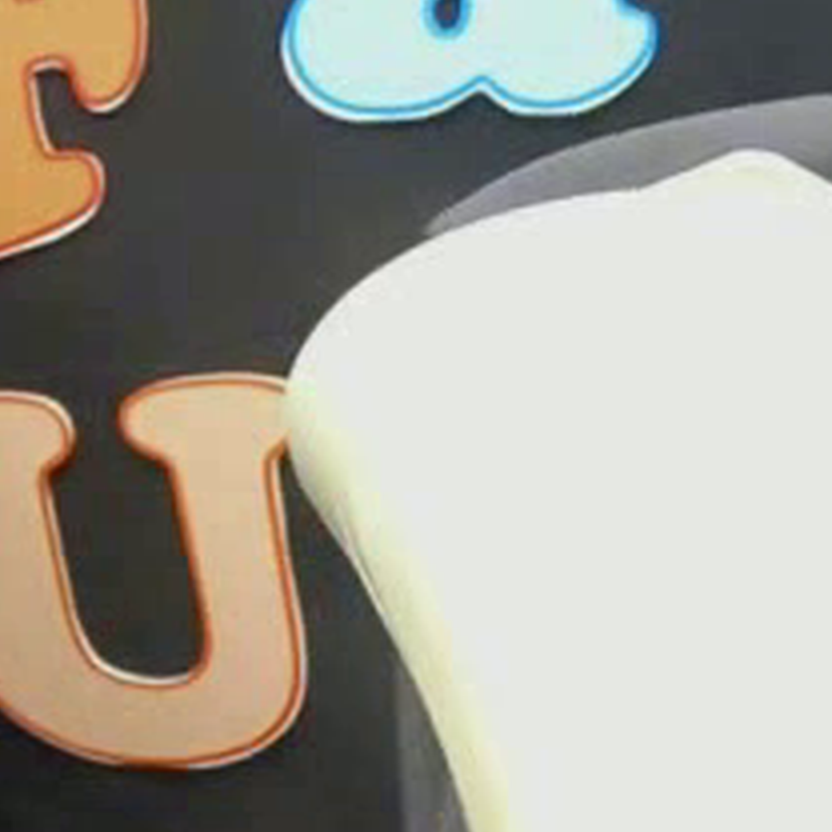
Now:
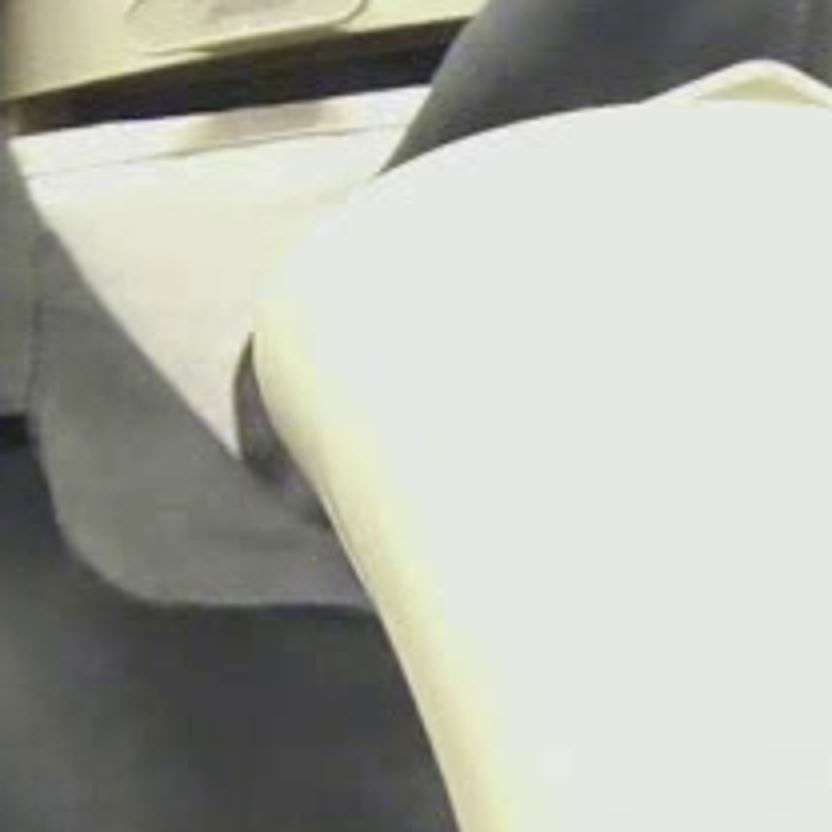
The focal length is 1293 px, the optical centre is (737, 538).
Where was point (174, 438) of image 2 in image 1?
out of view
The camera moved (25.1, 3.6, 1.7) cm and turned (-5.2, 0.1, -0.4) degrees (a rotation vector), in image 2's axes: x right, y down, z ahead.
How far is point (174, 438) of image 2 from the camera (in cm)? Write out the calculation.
Match in image 1: out of view, so can't triangulate
Estimated depth ≈ 23.5 cm
